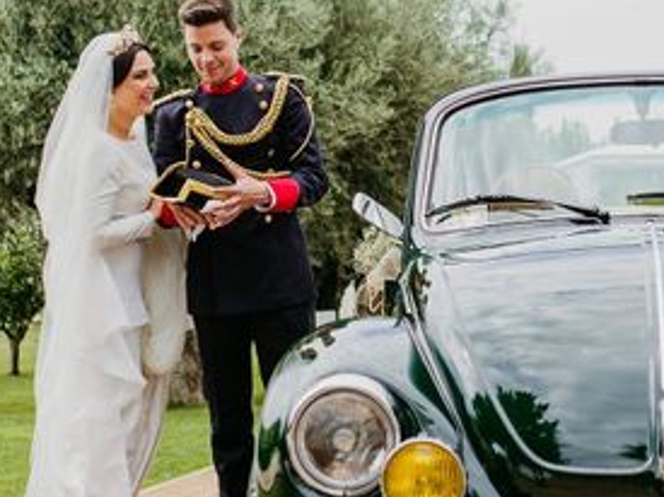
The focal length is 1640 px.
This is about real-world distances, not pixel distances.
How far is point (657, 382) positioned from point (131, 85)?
3.13 meters

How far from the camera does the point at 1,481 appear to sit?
33.9ft

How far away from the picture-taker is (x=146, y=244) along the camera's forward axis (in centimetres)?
631

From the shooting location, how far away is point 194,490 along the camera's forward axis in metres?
8.69

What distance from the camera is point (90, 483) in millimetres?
5882

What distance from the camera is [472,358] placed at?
12.4ft

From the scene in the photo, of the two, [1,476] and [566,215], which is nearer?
[566,215]

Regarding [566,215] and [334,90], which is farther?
[334,90]

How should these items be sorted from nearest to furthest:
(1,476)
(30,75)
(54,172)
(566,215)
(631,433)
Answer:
(631,433), (566,215), (54,172), (1,476), (30,75)

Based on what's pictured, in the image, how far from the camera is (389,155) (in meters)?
22.2

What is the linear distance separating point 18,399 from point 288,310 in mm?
14587

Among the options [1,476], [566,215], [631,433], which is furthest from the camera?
[1,476]

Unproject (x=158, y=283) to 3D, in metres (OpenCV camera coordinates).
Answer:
(-0.66, 0.13, 6.29)

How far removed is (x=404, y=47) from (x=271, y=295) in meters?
17.6

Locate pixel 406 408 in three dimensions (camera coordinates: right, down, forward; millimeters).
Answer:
(166, 355, 3628)

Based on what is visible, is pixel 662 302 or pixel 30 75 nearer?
pixel 662 302

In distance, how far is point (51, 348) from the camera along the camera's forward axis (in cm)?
612

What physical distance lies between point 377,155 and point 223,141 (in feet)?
52.8

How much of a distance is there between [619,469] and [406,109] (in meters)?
19.7

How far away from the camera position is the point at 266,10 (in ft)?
65.3

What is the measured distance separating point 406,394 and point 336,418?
164 mm

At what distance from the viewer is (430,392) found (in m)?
3.69

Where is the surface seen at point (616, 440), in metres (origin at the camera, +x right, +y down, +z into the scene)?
(0.60, 0.41, 3.46)
